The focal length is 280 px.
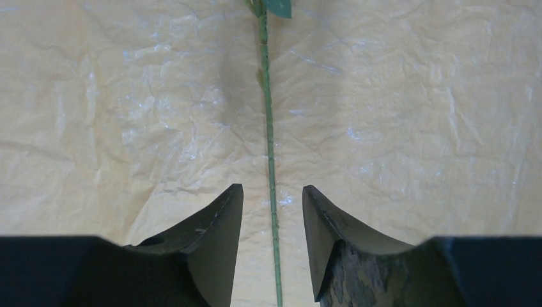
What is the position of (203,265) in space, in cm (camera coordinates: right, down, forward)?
(-1.8, 2.7, 6.9)

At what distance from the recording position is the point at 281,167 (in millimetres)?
229

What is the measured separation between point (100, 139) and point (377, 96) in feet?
0.75

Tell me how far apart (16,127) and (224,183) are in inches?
7.32

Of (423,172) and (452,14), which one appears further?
(423,172)

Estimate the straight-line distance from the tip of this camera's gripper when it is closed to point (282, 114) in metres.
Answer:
0.09

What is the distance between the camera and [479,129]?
20.9cm

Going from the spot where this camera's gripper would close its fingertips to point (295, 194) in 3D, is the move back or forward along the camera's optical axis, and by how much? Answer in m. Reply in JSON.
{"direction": "forward", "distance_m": 0.086}

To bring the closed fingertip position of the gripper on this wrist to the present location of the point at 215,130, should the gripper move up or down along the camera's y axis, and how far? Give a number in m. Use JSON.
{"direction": "up", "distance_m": 0.039}

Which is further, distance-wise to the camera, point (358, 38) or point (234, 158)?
point (234, 158)

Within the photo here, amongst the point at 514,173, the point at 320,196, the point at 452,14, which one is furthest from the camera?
the point at 514,173

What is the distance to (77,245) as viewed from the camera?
33 mm

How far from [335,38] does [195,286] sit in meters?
0.19

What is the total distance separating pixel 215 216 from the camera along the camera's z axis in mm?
97

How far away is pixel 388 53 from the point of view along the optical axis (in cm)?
19.8

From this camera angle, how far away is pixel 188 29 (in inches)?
7.99

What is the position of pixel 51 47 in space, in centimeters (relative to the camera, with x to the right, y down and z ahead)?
(-17.3, -8.5, 21.3)

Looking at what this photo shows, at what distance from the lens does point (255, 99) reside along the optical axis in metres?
0.21

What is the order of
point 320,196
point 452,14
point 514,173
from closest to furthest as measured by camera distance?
point 320,196 < point 452,14 < point 514,173

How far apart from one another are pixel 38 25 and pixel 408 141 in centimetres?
29.8

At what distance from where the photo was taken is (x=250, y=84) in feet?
0.69

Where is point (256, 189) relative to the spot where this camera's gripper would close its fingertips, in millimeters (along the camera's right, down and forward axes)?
(-14, 10, 87)

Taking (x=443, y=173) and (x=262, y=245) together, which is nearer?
(x=443, y=173)

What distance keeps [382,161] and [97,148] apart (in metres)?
0.24

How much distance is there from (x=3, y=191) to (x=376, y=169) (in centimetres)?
33.6

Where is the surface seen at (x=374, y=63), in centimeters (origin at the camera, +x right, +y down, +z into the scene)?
(7.4, -6.8, 20.1)

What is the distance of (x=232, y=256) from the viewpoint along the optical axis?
11.4 cm
